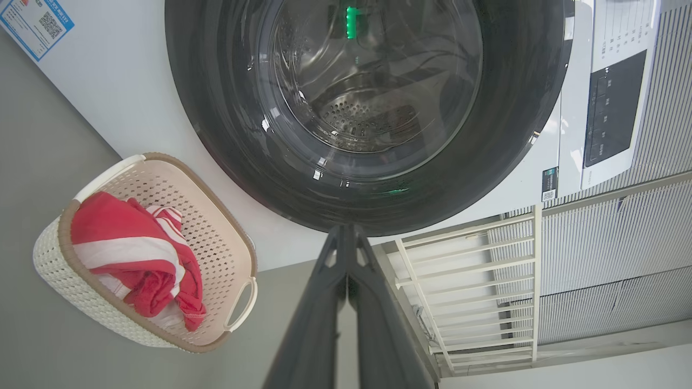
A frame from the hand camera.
proximity winner pixel (608, 272) vs the perforated steel drum @ (368, 116): the perforated steel drum @ (368, 116)
measured distance the perforated steel drum @ (368, 116) to the small green glint @ (351, 21): 13.0 cm
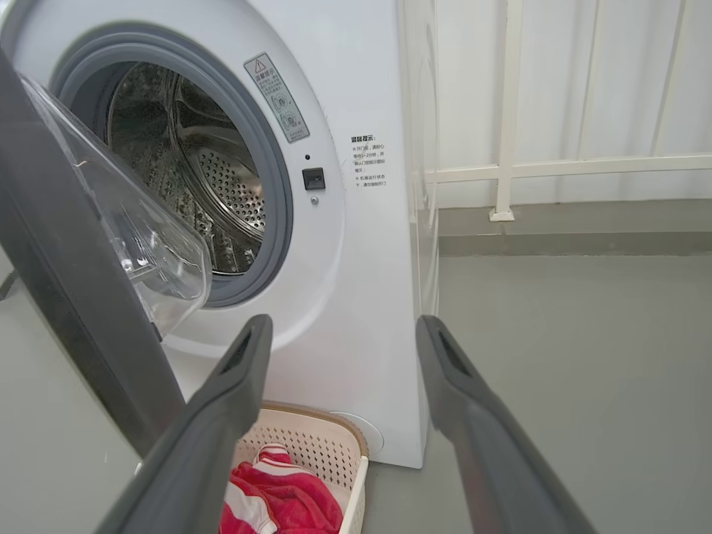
proximity winner pixel (391, 50) vs pixel (589, 406): pixel (391, 50)
measured distance the basket @ (318, 438) to the white railing @ (503, 171): 104.6 cm
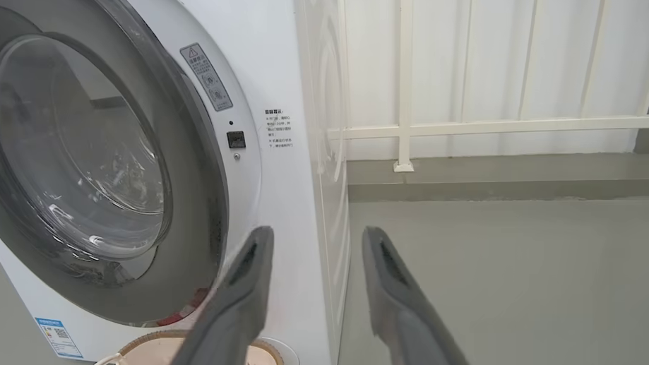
proximity winner the latch socket @ (236, 138) vs pixel (326, 222): the latch socket @ (236, 138)
measured distance pixel (326, 222) to pixel (343, 267): 26.8 cm
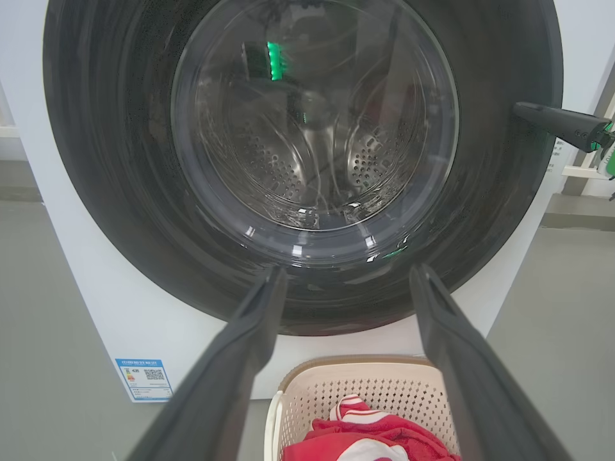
proximity winner pixel (606, 273) vs the door @ (314, 161): the door @ (314, 161)
measured distance the door @ (314, 161) to pixel (606, 273): 123.9 cm
